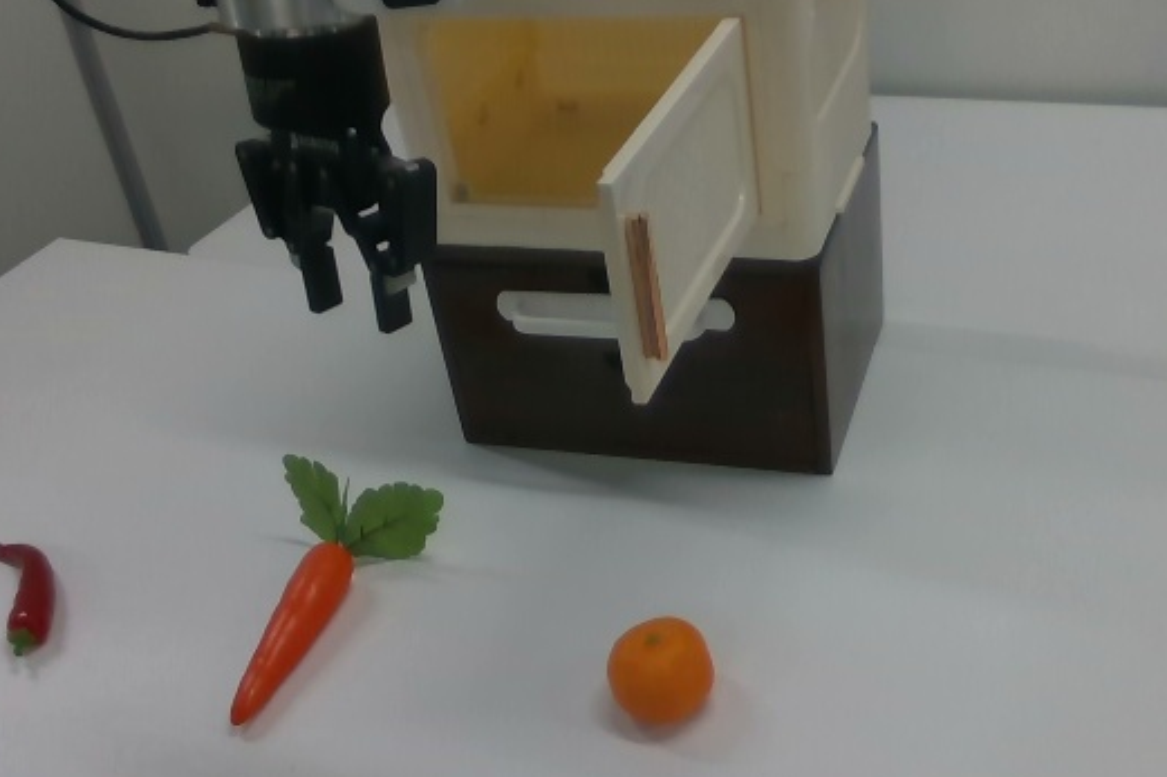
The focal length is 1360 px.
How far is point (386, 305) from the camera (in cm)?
77.8
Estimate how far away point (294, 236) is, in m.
0.80
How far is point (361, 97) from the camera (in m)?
0.73
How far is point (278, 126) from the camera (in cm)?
72.7
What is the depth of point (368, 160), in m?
0.74
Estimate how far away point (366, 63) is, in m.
0.73
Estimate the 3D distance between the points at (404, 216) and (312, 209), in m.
0.09
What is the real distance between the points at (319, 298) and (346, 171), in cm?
10.5
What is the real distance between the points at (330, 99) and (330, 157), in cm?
4.2
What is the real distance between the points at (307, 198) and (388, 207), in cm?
7.0
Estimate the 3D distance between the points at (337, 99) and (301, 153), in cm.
5.8
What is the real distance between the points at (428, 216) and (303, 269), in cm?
10.7
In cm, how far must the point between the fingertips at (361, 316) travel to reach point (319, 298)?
3.2
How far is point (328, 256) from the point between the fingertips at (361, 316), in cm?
4.4
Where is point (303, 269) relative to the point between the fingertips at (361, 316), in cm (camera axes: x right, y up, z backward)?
-3.4, 2.8, 0.1
